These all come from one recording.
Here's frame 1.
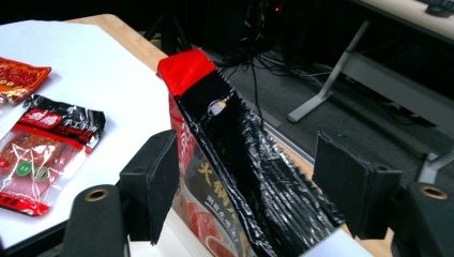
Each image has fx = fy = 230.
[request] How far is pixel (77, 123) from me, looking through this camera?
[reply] 333 mm.
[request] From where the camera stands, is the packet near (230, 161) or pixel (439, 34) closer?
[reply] The packet near (230, 161).
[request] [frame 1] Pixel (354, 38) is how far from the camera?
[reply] 1306 mm.
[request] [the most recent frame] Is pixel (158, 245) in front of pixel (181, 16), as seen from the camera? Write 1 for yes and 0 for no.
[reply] 1
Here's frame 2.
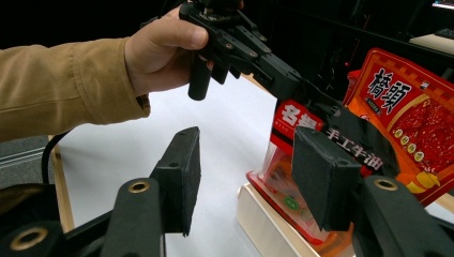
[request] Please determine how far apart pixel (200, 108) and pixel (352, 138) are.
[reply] 419 mm.
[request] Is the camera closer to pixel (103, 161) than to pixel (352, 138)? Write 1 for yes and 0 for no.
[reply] 0
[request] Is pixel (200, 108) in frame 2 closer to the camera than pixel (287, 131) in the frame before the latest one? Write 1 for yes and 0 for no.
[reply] 1
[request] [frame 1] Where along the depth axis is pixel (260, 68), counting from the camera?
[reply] 1820 mm.
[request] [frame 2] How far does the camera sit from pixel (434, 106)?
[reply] 197 mm.
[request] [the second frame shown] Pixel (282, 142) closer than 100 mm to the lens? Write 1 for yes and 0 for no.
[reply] 0
